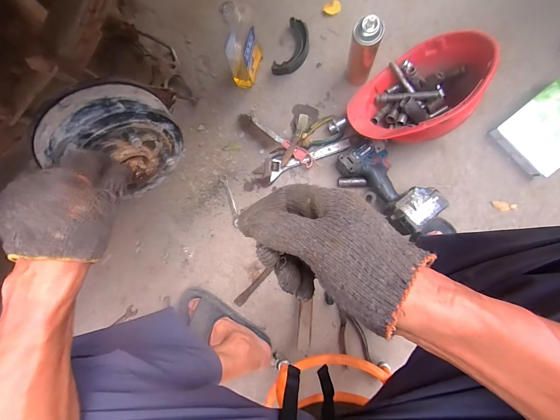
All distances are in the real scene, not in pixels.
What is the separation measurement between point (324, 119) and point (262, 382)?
708 millimetres

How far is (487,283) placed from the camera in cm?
29.8

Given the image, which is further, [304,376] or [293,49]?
[293,49]

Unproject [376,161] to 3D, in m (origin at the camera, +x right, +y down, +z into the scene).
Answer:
(0.227, -0.115, 0.633)

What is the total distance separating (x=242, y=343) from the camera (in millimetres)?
618

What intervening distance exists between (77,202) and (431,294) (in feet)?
0.998

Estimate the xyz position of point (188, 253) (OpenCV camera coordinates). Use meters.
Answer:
(-0.250, 0.120, 0.739)

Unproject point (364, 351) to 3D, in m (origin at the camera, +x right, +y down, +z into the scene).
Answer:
(0.211, 0.353, 0.673)

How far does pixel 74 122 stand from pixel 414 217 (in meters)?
0.599

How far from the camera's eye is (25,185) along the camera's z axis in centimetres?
24.9

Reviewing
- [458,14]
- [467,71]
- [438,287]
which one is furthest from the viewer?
[458,14]

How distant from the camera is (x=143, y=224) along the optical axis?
74.6 centimetres

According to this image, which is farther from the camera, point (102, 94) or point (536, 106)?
point (536, 106)

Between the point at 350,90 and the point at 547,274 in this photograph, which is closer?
the point at 547,274

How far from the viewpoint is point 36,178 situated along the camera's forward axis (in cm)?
25.2

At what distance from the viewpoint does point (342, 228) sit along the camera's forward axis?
0.174 m

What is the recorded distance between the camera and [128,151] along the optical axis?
0.342 m

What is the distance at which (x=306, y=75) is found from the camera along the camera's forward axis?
0.719 metres

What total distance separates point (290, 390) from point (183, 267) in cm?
43.1

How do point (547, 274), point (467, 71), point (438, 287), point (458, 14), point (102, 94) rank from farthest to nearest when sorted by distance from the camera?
point (458, 14)
point (467, 71)
point (102, 94)
point (547, 274)
point (438, 287)

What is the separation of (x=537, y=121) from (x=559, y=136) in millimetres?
54

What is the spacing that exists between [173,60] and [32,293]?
714 millimetres

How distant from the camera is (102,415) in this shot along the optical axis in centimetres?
32.4
